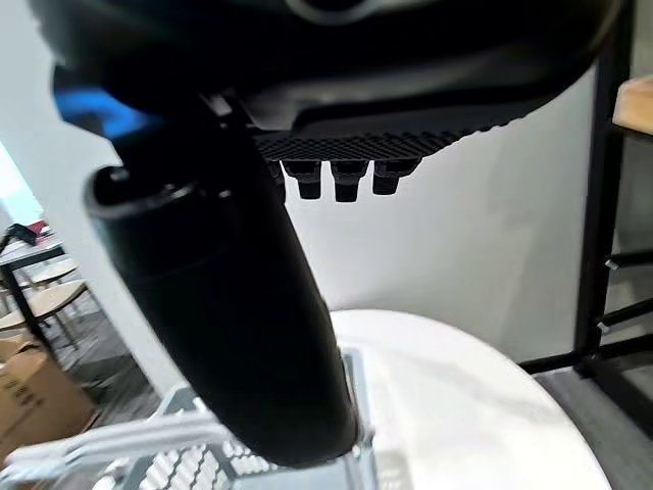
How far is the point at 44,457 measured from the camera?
234 millimetres

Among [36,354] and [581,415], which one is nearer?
[581,415]

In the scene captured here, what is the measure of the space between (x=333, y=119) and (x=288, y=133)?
0.011 metres

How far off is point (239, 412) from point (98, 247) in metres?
0.897

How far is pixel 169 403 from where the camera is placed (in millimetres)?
389

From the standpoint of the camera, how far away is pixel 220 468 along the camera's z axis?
1.403 feet

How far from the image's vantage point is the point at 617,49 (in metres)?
0.559

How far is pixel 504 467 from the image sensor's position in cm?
41.6

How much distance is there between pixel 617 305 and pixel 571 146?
456 mm

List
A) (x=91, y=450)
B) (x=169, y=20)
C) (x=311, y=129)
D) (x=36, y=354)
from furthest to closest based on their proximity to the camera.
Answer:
(x=36, y=354) > (x=91, y=450) > (x=311, y=129) > (x=169, y=20)

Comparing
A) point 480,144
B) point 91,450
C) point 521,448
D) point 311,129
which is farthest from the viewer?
point 480,144

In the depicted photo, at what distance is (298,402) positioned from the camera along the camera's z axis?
6.7 cm

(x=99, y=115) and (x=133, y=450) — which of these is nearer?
(x=99, y=115)

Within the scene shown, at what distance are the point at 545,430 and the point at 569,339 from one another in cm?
58.6

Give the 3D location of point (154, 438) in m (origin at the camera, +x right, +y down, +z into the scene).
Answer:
(-0.137, 0.147, 0.248)

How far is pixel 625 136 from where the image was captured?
1.963 feet

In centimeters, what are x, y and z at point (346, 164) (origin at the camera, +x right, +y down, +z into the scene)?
(0.8, -3.7, 12.7)

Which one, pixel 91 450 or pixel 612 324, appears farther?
pixel 612 324

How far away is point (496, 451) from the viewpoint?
17.19 inches

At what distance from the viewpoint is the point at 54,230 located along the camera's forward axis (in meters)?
0.756

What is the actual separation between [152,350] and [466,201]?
940mm

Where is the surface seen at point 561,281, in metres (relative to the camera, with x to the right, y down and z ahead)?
(0.616, 0.071, 0.811)

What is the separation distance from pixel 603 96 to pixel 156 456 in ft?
3.088
